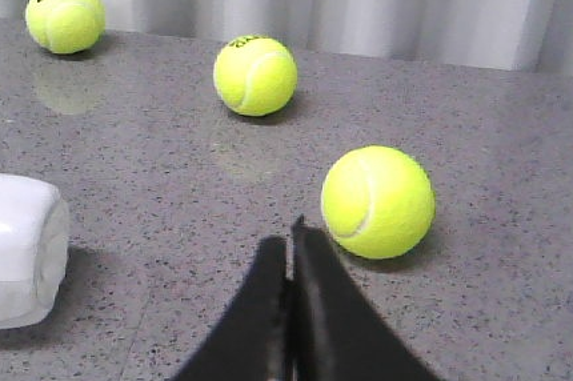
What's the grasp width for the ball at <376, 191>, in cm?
About 6.5 cm.
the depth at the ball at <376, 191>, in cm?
The camera is 37.0 cm from the ball at <376, 191>.
